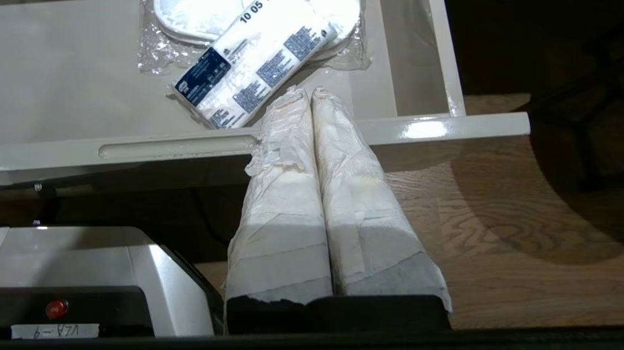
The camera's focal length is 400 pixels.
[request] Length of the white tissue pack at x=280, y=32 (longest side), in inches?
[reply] 7.6 inches
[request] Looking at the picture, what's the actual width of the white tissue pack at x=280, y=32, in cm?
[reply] 9.4 centimeters
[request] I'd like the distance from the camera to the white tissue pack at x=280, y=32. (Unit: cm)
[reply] 48.4 centimeters
